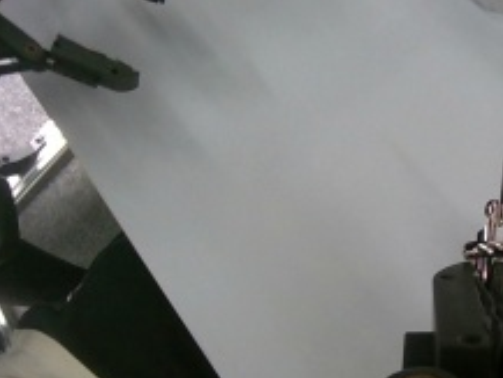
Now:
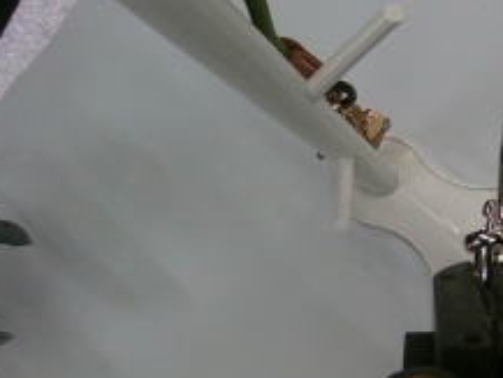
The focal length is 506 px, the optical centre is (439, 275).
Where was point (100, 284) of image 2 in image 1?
[195, 63]
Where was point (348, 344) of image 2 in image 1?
[452, 131]
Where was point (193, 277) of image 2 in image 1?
[292, 58]
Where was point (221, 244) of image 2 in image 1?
[326, 25]
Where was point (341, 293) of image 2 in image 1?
[451, 77]
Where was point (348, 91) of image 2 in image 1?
out of view
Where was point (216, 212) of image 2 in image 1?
out of view
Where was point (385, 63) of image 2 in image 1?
out of view
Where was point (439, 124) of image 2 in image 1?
out of view
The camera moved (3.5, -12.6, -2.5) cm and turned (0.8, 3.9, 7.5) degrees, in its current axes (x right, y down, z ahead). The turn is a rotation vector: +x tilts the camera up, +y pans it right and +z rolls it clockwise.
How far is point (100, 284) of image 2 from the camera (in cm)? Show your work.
In image 1: (195, 63)
Lens distortion: small
Corrected for the turn = (195, 63) rotated by (-0.8, -3.9, -7.5) degrees = (126, 100)
Shift in y = 100 − 284 = -184 px
Pixels from centre = 100 − 275 = -175 px
Depth = (focal length × move down − pixels from centre × move ahead) ÷ shift = (506 × (-12.6) − (-175) × (-2.5)) ÷ (-184) = (-6375.6 − 437.5) ÷ (-184) = -6813.1 ÷ (-184) = 37.0 cm
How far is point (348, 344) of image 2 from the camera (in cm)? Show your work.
In image 1: (452, 131)
Lens distortion: small
Corrected for the turn = (452, 131) rotated by (-0.8, -3.9, -7.5) degrees = (399, 140)
Shift in y = 140 − 344 = -204 px
Pixels from centre = 140 − 275 = -135 px
Depth = (focal length × move down − pixels from centre × move ahead) ÷ shift = (506 × (-12.6) − (-135) × (-2.5)) ÷ (-204) = (-6375.6 − 337.5) ÷ (-204) = -6713.1 ÷ (-204) = 32.9 cm
